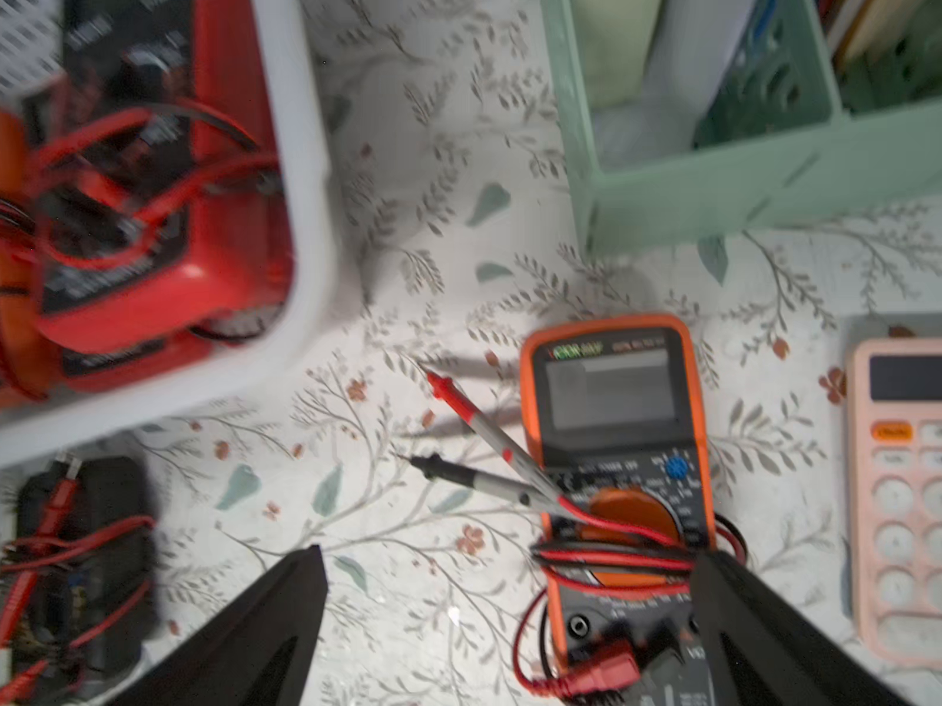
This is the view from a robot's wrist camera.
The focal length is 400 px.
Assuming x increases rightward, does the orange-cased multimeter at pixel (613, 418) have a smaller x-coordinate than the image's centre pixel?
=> no
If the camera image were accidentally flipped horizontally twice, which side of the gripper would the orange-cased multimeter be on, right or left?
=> right
